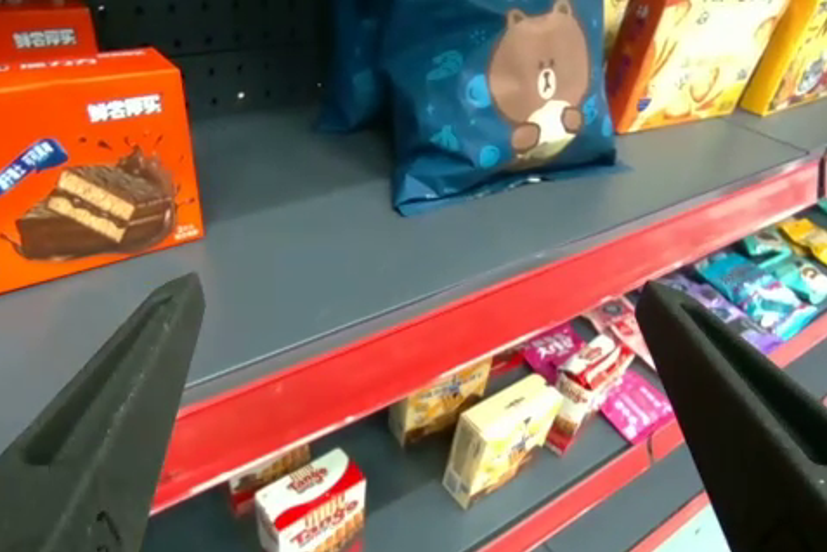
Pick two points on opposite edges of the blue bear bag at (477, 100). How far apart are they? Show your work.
Actual size ≈ 15.1 cm
Edges: (393, 108), (602, 90)
Apparent size = √((602 − 393)² + (108 − 90)²) = 210 px
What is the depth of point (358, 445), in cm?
73.5
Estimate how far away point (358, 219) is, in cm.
38.6
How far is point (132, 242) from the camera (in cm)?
33.5
